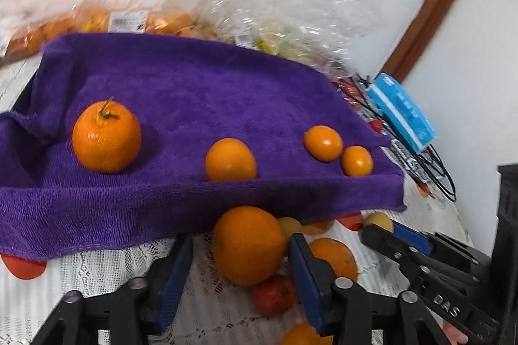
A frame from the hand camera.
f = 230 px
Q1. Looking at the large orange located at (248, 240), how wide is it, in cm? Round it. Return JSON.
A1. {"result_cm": 4}

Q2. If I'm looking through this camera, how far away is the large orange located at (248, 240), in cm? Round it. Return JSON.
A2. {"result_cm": 10}

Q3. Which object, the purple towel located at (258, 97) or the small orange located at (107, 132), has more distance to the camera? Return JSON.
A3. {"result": "purple towel"}

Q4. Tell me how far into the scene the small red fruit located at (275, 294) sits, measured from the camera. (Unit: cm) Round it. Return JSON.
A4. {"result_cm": 11}

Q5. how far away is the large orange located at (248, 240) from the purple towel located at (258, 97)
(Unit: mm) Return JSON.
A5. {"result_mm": 190}

